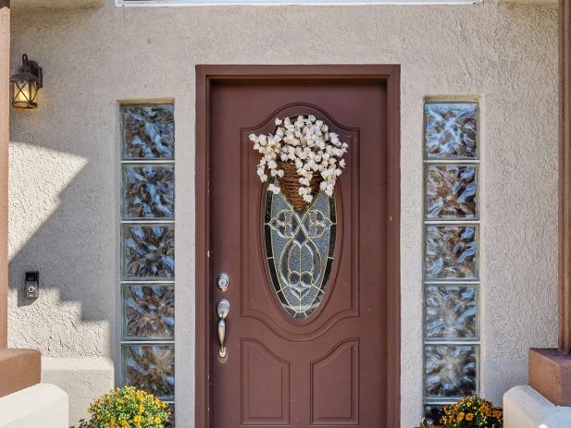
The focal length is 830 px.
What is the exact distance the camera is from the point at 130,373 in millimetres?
5167

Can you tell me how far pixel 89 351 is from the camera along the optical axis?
5.05 metres

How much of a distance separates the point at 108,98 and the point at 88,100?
121 millimetres

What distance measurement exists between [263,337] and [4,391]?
1.71m

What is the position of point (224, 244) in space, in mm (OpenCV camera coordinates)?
(-372, 194, 5207)

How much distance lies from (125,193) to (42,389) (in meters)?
1.41

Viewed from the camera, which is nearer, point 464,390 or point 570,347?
point 570,347

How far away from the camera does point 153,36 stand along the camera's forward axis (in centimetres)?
512

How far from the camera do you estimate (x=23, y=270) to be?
16.6ft

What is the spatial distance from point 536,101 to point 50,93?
9.47 ft

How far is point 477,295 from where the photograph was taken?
4922 mm

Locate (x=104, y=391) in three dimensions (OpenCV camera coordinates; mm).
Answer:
(-1067, 1057, 4985)

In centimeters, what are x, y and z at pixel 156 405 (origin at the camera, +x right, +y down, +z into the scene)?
(-74, 112, 487)

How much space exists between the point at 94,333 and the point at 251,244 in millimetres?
1074

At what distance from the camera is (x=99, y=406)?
4.79m

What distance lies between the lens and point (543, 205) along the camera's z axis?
474 cm

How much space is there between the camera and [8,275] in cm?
498

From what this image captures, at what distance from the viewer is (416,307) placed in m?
4.88

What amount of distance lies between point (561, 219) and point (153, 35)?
2655 mm

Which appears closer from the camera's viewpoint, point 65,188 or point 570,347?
point 570,347

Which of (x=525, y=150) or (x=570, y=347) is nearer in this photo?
(x=570, y=347)
